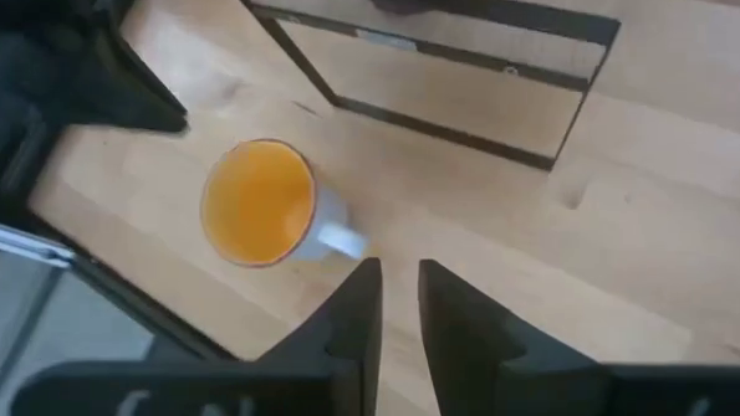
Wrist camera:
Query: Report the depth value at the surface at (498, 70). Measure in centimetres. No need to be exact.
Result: Approximately 20 centimetres
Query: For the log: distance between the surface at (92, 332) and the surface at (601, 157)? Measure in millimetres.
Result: Approximately 506 millimetres
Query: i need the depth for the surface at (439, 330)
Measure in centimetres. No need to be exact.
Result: Approximately 9 centimetres
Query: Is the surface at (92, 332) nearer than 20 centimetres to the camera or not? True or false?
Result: False
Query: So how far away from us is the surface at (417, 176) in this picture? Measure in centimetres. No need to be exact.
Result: Approximately 35 centimetres
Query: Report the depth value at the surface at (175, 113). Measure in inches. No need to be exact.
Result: Approximately 10 inches
